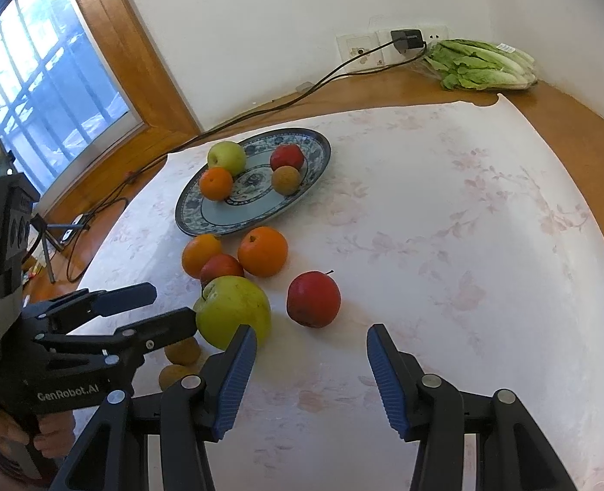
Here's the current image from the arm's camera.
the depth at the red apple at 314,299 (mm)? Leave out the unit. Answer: 138
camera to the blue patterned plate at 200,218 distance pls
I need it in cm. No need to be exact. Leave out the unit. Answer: 26
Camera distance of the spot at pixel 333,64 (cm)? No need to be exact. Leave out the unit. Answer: 46
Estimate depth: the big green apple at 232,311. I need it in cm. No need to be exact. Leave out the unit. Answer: 13
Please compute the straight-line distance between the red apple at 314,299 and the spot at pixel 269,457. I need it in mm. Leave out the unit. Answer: 95
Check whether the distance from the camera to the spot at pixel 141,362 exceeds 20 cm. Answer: no
